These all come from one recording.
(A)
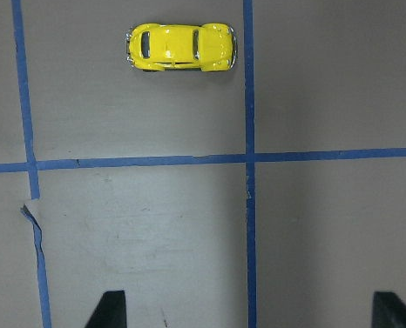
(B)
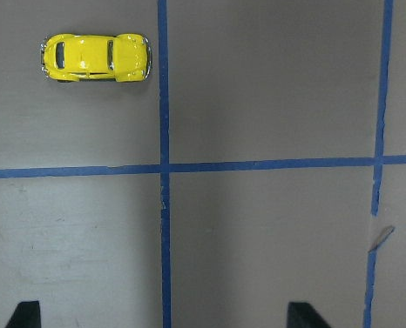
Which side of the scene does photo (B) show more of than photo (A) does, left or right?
Right.
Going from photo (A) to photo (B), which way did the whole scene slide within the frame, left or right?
Left.
